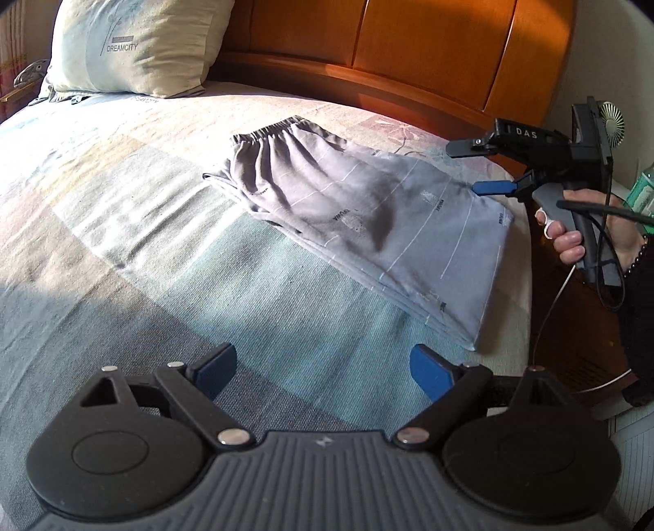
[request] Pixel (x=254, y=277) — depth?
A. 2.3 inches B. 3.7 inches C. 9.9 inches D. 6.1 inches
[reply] C
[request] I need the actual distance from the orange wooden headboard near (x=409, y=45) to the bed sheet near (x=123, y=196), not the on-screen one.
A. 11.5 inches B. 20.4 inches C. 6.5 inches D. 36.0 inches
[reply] B
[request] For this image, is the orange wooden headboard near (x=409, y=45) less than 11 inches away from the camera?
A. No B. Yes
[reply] A
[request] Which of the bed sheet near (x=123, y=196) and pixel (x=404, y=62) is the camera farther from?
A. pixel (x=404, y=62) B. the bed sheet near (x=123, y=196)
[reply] A
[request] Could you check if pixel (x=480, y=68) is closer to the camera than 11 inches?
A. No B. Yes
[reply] A
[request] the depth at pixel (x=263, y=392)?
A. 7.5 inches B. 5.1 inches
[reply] A
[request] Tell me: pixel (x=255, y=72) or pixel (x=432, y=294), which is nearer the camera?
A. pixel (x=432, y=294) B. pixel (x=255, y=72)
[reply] A
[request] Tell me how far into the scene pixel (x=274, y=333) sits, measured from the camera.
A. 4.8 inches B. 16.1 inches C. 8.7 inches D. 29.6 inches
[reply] C
